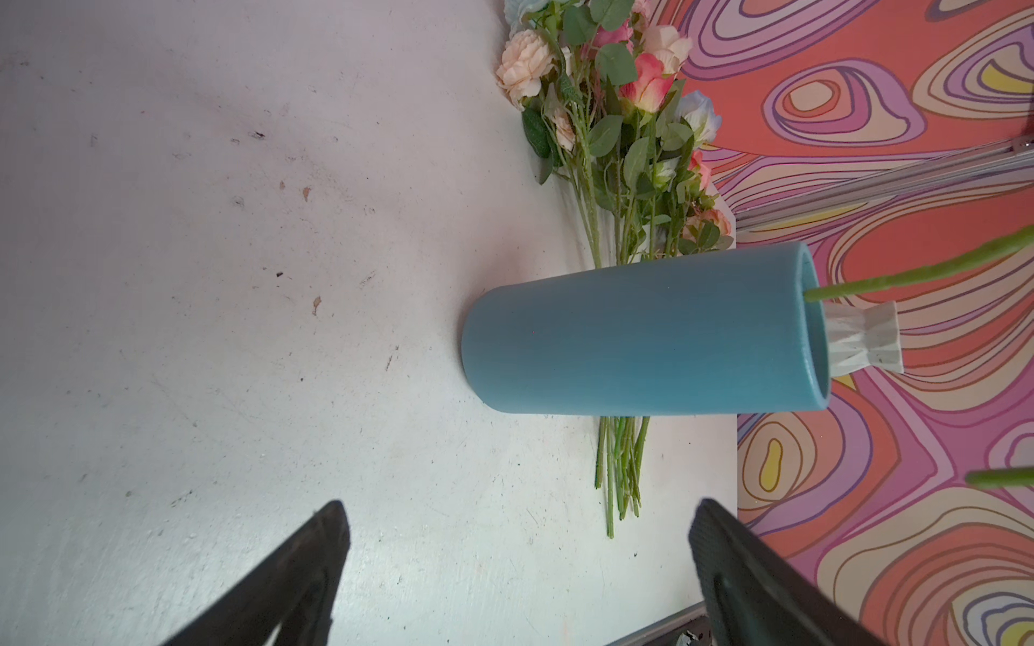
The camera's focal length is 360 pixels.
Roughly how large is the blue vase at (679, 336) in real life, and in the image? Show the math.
Actual size ≈ 21.6 cm
Opposite edges: (462, 355), (824, 324)
Apparent size = √((824 - 462)² + (355 - 324)²) = 363 px
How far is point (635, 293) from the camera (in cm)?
18.7
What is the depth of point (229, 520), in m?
0.181
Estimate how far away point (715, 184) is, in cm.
79.7
